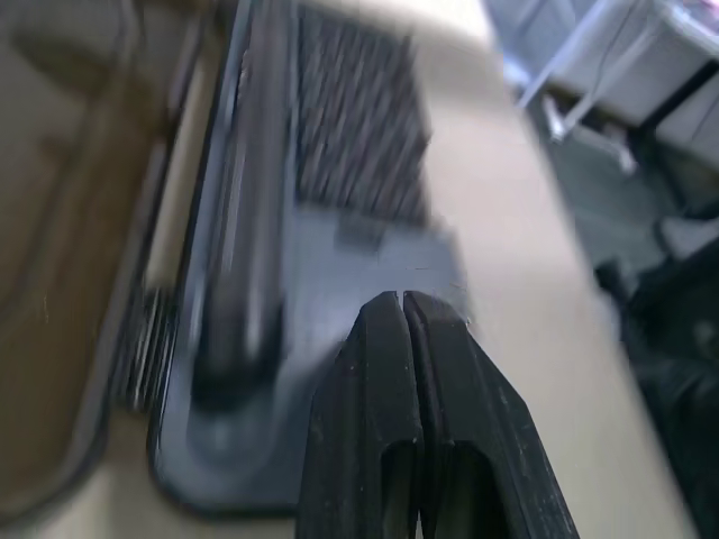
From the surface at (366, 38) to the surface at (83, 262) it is 6 inches.
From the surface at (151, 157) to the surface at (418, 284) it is 3 inches.
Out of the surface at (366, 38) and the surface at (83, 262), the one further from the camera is the surface at (366, 38).
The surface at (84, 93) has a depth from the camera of 5 inches.
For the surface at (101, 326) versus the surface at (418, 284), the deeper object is the surface at (418, 284).
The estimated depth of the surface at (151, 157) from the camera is 5 inches.
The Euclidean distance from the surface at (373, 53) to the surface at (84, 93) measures 5 inches.
